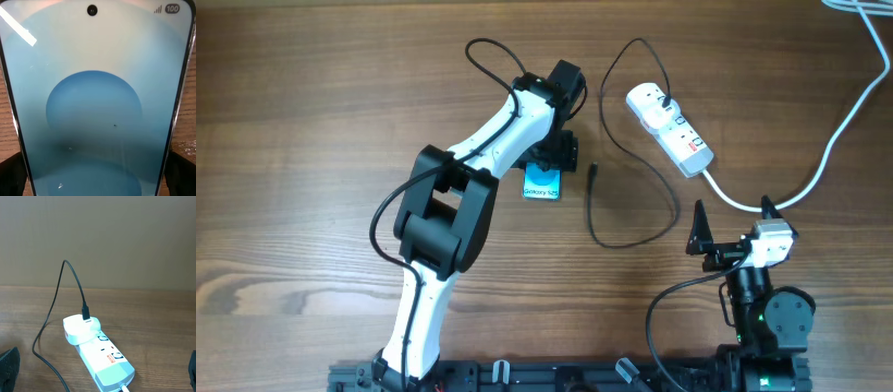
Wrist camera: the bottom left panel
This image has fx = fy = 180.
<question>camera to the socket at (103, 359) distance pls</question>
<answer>12.1 inches.</answer>
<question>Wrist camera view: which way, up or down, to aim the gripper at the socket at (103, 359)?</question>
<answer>Down.</answer>
